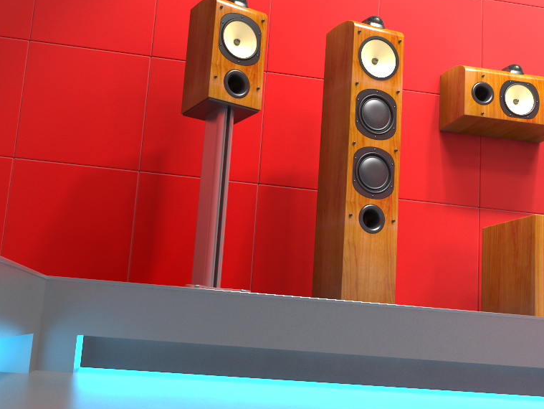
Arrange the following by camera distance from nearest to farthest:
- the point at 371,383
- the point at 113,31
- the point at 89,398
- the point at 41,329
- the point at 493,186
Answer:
the point at 89,398
the point at 41,329
the point at 371,383
the point at 113,31
the point at 493,186

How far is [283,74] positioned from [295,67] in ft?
0.22

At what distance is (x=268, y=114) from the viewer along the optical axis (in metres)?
2.75

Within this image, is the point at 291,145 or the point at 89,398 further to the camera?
the point at 291,145

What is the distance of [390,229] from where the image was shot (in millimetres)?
2198

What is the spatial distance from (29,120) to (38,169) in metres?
0.21

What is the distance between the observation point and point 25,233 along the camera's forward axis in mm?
2462

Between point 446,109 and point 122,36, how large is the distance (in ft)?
4.71

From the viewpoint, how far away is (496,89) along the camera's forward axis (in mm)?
2729

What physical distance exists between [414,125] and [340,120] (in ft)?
2.38

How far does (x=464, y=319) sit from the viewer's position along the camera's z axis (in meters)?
1.93

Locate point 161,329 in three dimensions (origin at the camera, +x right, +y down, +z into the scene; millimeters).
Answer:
(-306, 347, 1742)

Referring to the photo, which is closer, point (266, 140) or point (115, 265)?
point (115, 265)

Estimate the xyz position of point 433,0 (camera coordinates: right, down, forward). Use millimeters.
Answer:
(744, -942, 3009)

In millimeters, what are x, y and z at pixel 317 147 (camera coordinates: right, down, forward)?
(194, -246, 2771)

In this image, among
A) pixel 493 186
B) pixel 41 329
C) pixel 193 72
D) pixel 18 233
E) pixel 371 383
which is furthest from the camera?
pixel 493 186

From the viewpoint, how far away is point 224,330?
178 cm

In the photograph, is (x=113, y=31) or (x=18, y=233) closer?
(x=18, y=233)

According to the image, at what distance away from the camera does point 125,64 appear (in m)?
2.66

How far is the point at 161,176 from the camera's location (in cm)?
261

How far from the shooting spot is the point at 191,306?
1.77 m

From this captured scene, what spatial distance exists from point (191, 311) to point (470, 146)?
170 cm

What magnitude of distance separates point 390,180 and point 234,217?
0.72 meters
